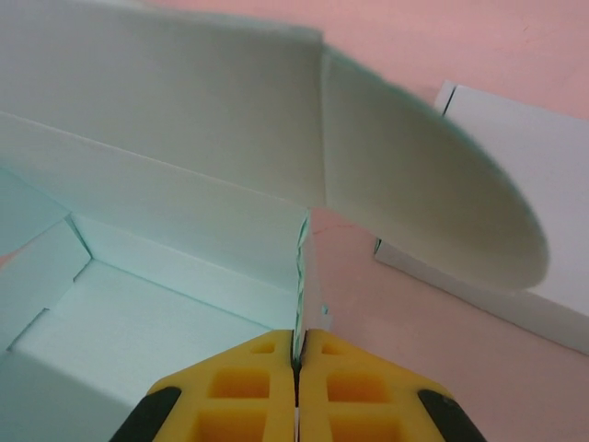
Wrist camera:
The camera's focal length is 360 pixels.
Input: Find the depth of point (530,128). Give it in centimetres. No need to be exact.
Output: 19cm.
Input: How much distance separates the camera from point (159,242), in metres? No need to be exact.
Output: Looks like 0.17m.
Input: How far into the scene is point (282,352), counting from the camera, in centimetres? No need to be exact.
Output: It's 8cm away.
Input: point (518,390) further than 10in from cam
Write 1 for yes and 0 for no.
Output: 0
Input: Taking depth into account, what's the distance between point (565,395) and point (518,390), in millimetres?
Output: Around 21mm, point to point.
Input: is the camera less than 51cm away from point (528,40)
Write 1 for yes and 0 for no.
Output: 1
